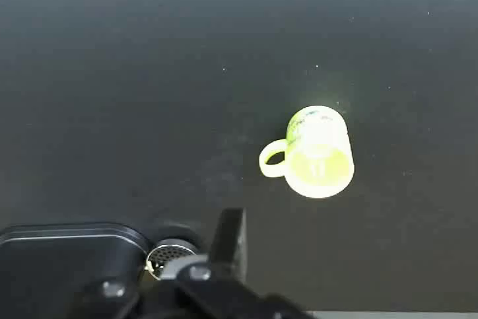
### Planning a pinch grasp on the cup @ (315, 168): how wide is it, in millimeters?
I'd put it at 108mm.

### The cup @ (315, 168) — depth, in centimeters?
Somewhere near 65.0cm.

